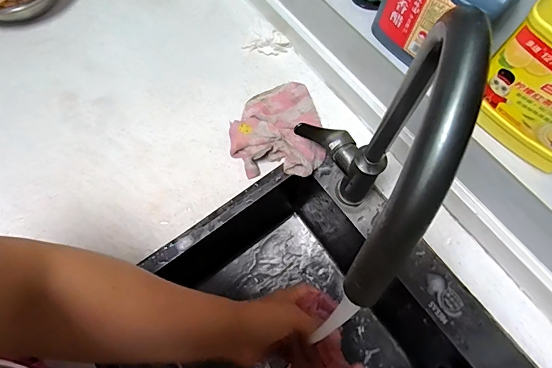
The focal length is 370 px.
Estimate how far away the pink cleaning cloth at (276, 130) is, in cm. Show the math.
Edges: (230, 153), (325, 153)
True span ≈ 15.4 cm
Apparent span = 325 - 230 = 95 px
Distance = focal length * true span / apparent span = 370 * 15.4 / 95 = 60.0 cm
